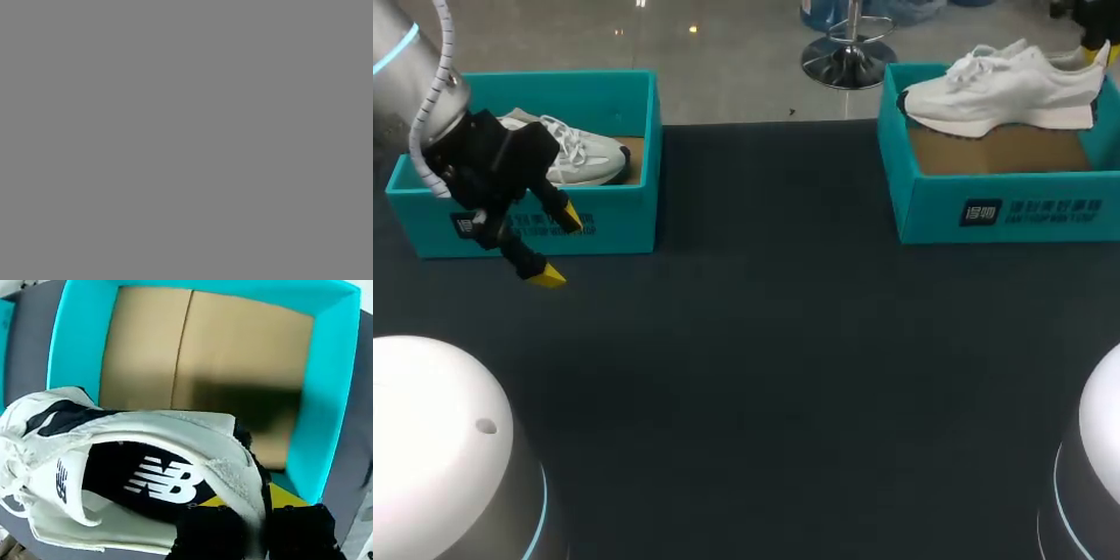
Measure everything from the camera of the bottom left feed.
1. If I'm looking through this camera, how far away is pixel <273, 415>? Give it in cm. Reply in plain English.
Looking through the camera, pixel <273, 415> is about 32.9 centimetres away.
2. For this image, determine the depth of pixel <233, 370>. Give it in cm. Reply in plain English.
From where the picture was taken, pixel <233, 370> is about 32.5 centimetres away.
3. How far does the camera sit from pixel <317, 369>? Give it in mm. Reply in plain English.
Relative to the camera, pixel <317, 369> sits at a depth of 256 millimetres.
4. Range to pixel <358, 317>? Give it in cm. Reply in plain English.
The distance from the camera to pixel <358, 317> is 15.8 centimetres.
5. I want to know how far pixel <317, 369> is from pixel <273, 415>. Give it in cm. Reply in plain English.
Going straight from pixel <317, 369> to pixel <273, 415> covers 10.6 centimetres.
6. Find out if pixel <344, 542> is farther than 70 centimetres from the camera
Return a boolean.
False
